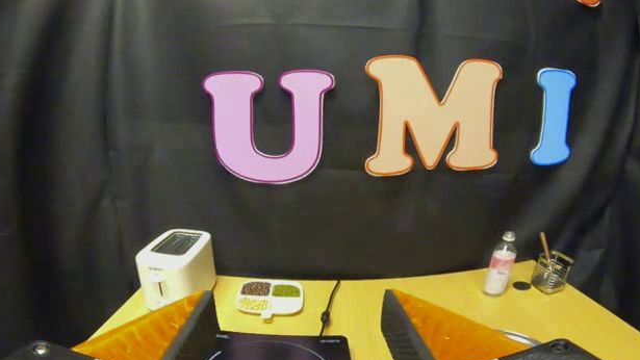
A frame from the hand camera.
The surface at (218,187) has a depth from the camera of 75.9 centimeters.
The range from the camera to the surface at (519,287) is 67.6 centimeters.
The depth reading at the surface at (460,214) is 78.1 centimeters.
